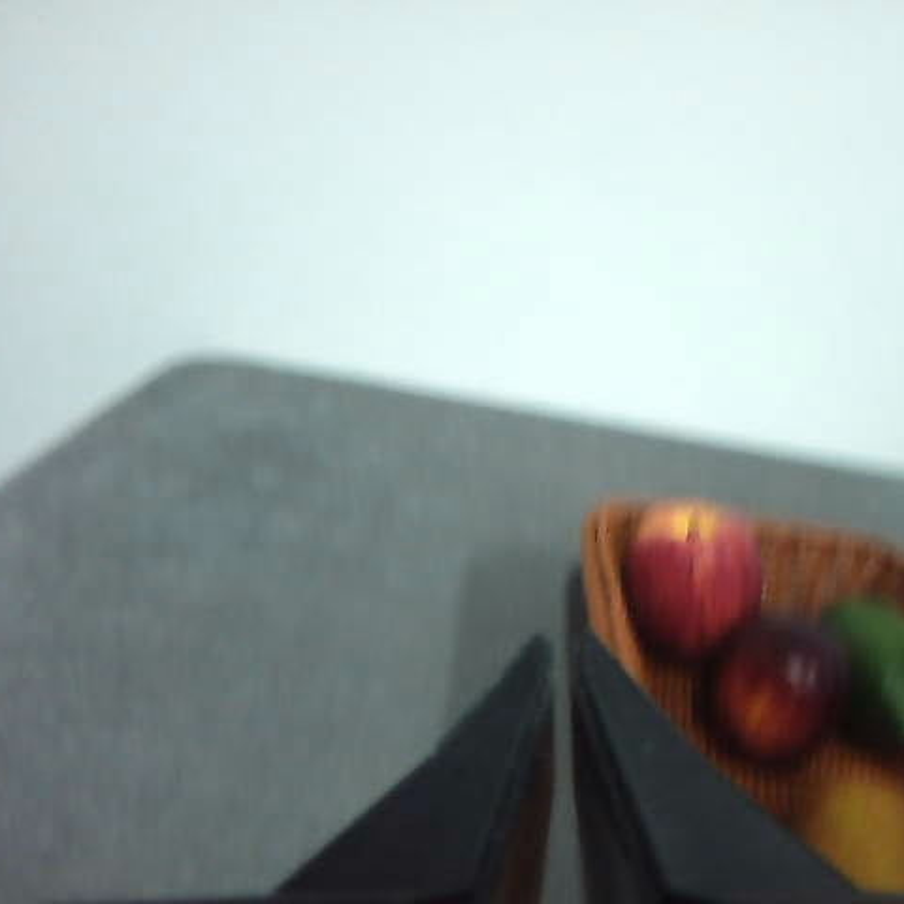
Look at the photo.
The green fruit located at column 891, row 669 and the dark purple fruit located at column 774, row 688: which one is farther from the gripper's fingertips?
green fruit
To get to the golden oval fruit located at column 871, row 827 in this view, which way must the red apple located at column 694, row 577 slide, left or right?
right
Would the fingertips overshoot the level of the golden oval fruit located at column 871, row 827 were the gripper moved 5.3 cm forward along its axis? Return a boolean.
false
